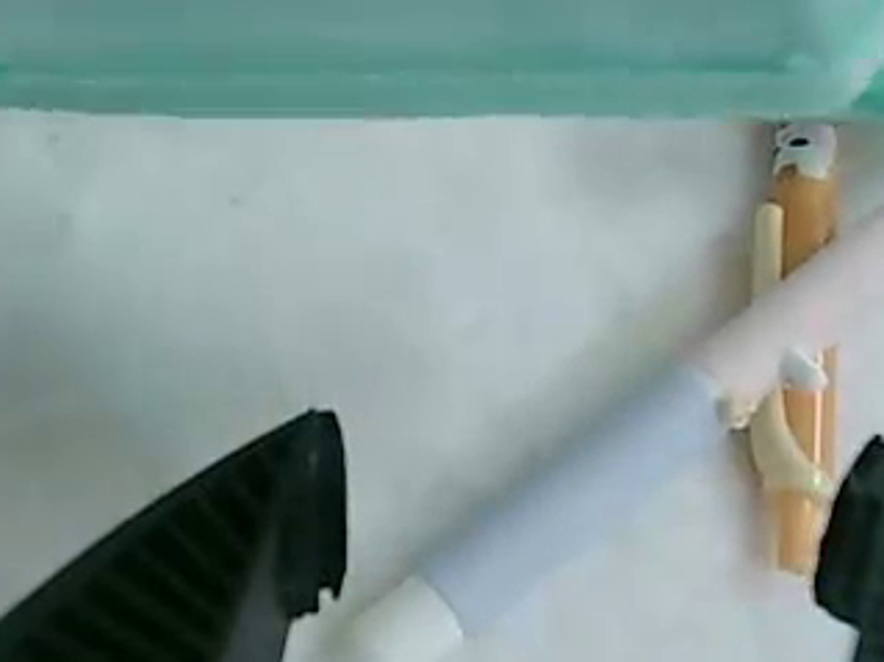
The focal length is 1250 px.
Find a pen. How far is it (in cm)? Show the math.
Location: (563, 511)
Edges: (681, 361), (733, 427)
Apparent span = √((733 − 681)² + (427 − 361)²) = 84 px
Real span ≈ 1.2 cm
Depth = focal length × real span ÷ apparent span = 1250 × 1.2 ÷ 84 = 17.9 cm
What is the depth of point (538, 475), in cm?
18.4
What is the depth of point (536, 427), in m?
0.19
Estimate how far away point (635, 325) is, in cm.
20.2
